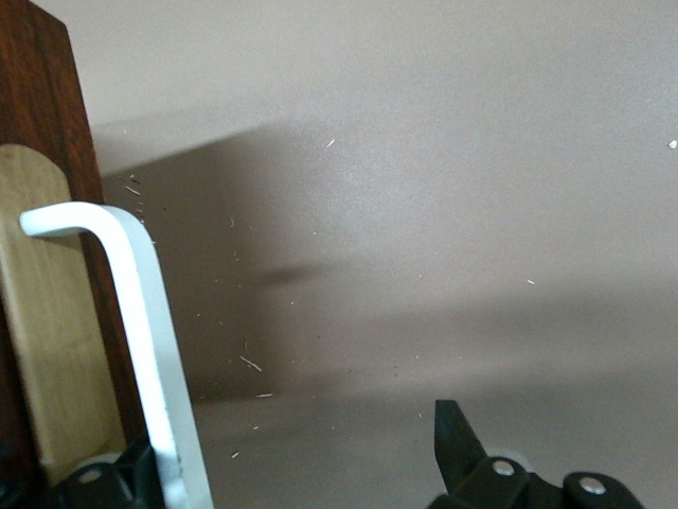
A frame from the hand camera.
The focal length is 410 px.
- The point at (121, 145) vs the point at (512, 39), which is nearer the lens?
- That would be the point at (512, 39).
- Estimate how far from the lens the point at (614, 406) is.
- It's 23.3 cm away.
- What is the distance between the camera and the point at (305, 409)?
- The point at (305, 409) sits about 26.9 cm away.
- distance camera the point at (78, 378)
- The point at (78, 378) sits about 12.8 cm away.
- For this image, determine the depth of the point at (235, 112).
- It's about 26.3 cm away.
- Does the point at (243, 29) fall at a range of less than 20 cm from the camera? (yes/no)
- no
